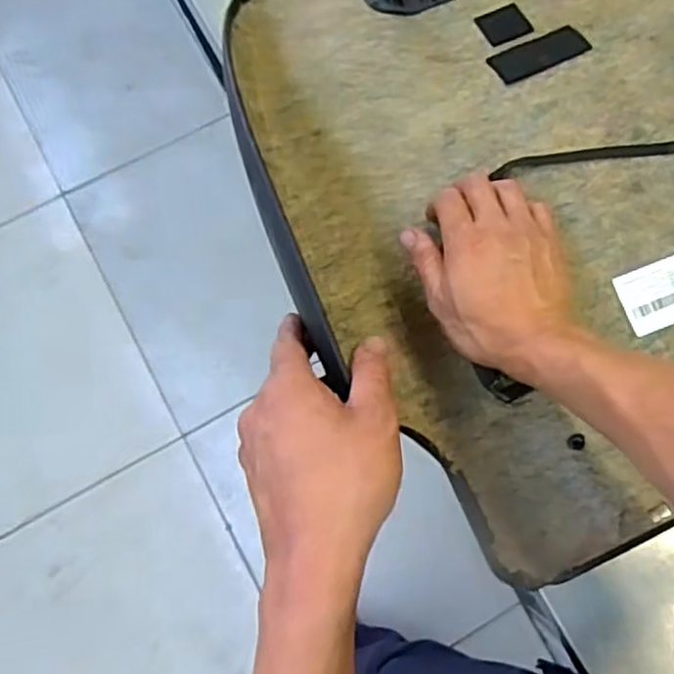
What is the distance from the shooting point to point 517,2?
61.1cm

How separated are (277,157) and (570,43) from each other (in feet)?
0.82

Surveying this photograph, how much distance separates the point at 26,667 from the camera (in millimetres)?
1433

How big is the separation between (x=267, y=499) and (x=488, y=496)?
227 mm

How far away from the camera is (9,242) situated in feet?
5.17

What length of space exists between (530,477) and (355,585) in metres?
0.23

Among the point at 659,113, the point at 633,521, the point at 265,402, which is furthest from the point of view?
the point at 659,113

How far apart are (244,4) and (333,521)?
46.9cm

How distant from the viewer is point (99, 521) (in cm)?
146.5

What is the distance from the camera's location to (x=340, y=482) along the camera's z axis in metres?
0.35

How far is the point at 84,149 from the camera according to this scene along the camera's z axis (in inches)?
63.33

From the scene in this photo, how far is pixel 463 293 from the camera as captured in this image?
462mm

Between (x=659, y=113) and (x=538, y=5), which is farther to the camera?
(x=538, y=5)

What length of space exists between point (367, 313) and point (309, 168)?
0.397 ft

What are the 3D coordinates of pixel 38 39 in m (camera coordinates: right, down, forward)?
(-0.556, -0.587, 1.606)

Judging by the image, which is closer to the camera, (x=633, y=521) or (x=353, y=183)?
(x=633, y=521)

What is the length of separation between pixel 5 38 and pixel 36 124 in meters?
0.17

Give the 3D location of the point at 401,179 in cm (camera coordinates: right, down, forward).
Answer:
(5.6, -12.0, 56.1)

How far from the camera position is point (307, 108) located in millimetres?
582

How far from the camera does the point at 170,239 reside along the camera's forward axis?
1.56 m

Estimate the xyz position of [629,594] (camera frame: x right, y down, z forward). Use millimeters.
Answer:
(216, 188, 500)

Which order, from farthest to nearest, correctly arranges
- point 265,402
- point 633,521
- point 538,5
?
point 538,5 > point 633,521 > point 265,402
